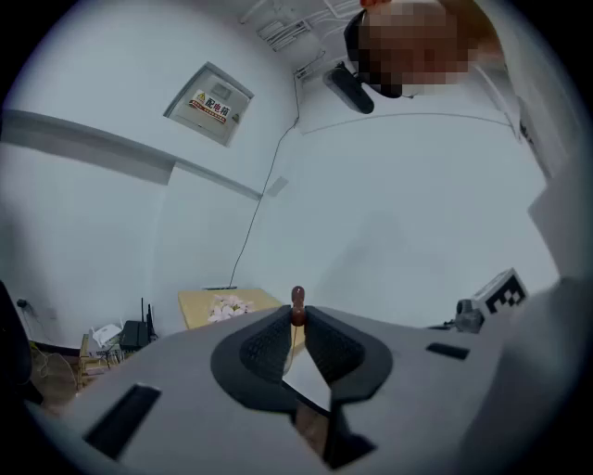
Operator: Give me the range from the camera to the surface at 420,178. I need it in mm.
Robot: 583 millimetres
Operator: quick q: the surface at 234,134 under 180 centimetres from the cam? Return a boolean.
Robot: true
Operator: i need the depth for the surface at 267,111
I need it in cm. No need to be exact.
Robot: 94 centimetres
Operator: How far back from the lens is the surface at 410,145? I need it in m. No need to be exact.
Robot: 0.63 metres
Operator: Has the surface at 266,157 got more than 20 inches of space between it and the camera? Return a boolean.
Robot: true
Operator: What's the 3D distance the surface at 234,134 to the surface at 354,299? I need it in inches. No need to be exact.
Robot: 51 inches
